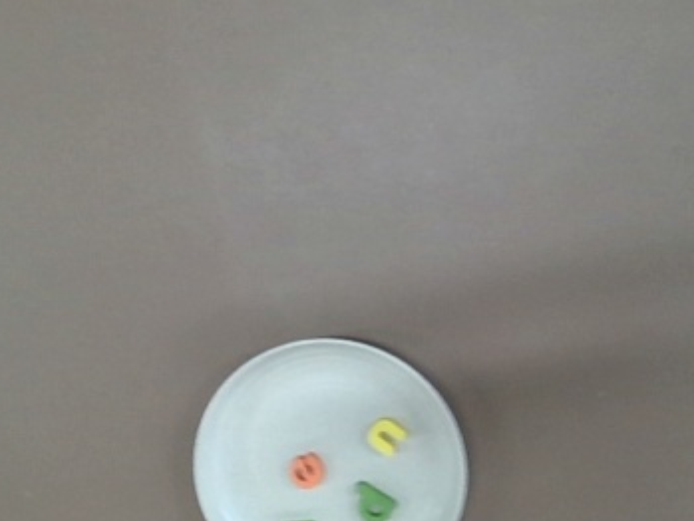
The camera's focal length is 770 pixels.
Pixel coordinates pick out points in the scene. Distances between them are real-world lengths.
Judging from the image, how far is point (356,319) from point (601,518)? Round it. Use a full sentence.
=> A string stretched from point (356,319) to point (601,518) would measure 0.23 meters.
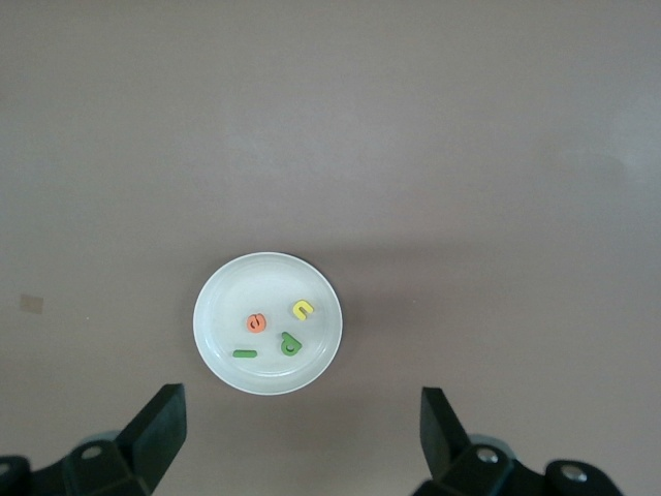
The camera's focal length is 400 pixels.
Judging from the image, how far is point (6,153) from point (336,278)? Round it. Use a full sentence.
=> A string stretched from point (6,153) to point (336,278) would measure 0.46 meters.
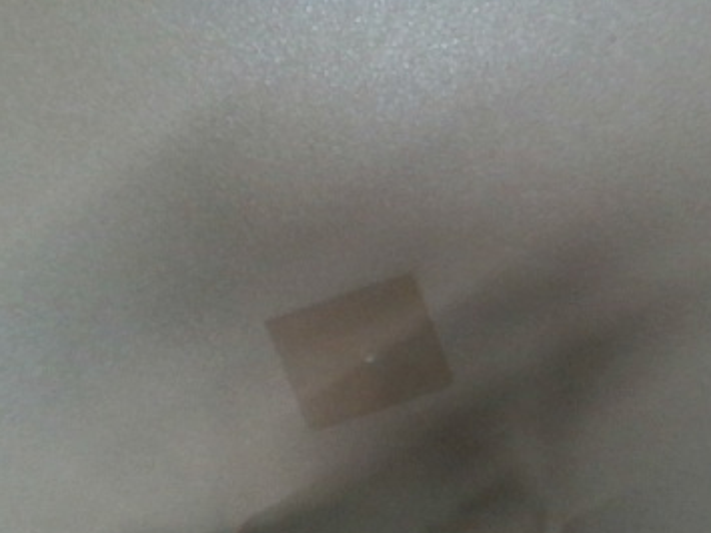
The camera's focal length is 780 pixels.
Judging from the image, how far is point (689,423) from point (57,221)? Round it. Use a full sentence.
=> A string stretched from point (689,423) to point (57,221) would measure 0.13 meters.
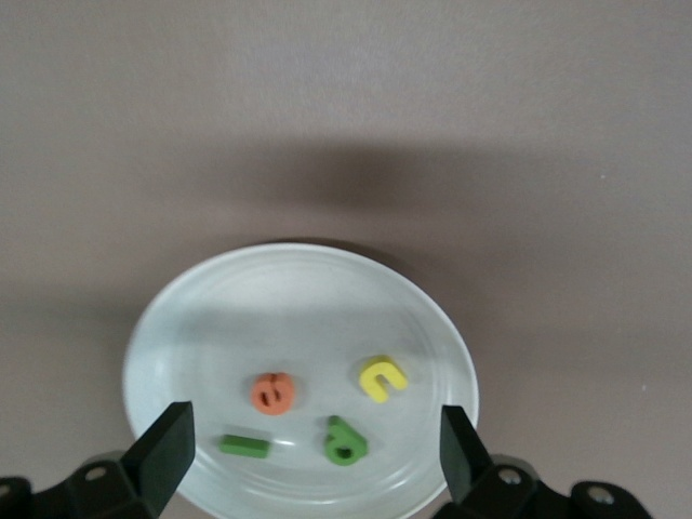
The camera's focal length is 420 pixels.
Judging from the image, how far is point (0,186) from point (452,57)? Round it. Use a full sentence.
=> A string stretched from point (0,186) to point (452,57) would measure 0.25 meters.
